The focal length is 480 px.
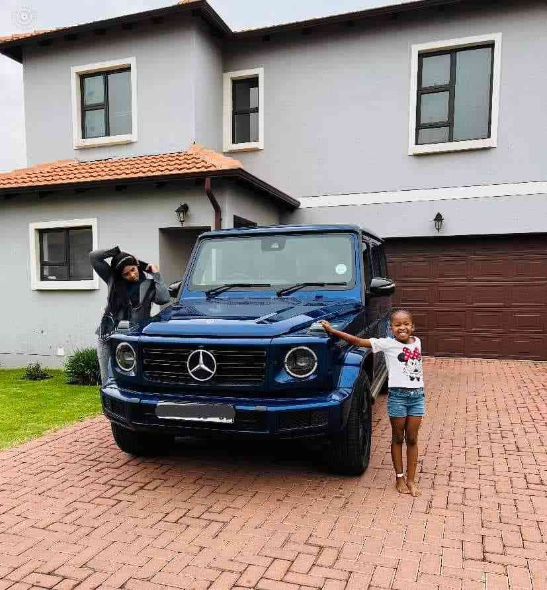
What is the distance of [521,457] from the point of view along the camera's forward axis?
14.8ft

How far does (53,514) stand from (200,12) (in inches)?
395

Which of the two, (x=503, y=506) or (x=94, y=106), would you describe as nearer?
(x=503, y=506)

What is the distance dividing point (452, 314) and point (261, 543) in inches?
323

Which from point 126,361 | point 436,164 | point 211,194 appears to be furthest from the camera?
point 436,164

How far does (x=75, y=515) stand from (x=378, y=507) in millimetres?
2140

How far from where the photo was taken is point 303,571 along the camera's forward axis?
8.86 ft

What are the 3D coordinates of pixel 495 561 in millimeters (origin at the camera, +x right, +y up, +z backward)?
(1287, -1544, -2803)

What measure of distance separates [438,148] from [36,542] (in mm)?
9500

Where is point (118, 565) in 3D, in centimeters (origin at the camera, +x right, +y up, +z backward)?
(-89, -156, -278)

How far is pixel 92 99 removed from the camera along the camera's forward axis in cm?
1126

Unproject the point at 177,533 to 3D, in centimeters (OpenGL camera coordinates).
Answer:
(-62, -154, -312)

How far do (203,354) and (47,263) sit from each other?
7.60 metres

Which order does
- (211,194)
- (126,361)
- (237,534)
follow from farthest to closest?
(211,194) → (126,361) → (237,534)

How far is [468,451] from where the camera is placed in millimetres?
4699

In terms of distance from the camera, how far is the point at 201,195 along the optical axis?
857 centimetres

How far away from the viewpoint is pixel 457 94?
991 cm

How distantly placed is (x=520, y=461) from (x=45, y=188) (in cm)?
870

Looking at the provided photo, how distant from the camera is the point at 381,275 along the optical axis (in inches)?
237

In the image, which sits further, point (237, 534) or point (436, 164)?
point (436, 164)

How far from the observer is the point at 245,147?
1118 cm

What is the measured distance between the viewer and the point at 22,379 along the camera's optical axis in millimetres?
8453

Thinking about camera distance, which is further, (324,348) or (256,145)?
(256,145)
